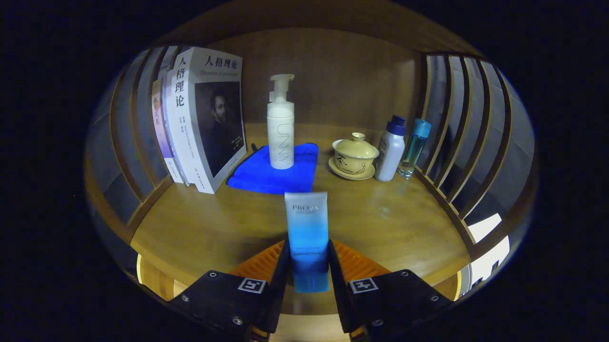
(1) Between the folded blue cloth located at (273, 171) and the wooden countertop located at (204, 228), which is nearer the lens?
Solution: wooden countertop
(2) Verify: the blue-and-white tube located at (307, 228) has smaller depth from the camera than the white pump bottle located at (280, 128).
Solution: Yes
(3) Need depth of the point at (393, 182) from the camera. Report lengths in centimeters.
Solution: 27.0
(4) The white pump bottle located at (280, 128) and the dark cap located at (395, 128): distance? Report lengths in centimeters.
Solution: 18.1
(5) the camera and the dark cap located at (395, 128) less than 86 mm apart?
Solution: No
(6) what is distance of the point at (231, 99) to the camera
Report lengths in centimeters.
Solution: 22.4
